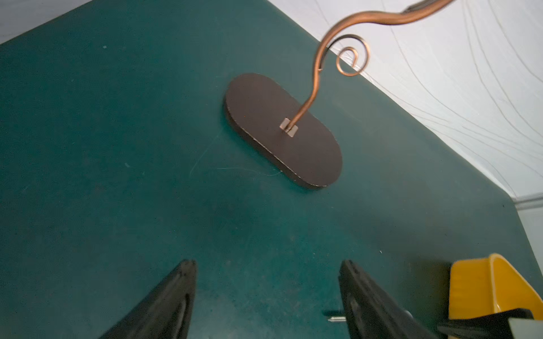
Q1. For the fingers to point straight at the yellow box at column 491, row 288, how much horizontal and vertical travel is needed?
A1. 32.8 cm to the right and 19.1 cm down

